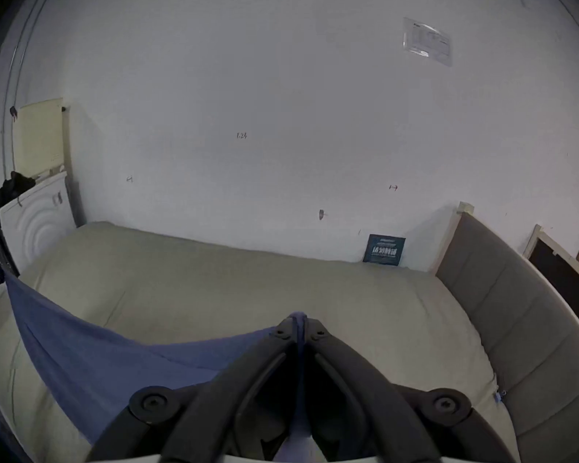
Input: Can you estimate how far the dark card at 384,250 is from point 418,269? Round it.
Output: 9 inches
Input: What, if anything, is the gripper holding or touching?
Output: A piece of blue fabric.
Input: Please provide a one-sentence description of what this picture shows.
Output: A black gripper holds up a piece of blue fabric above a beige-covered bed or mattress, with a grey padded panel on the right and a pale wall behind.
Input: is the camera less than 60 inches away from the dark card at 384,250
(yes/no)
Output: yes
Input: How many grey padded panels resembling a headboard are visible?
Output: One.
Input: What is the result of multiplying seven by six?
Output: Forty-two.
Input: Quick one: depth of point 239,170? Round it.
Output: 31 inches
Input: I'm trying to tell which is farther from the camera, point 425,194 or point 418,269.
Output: point 418,269
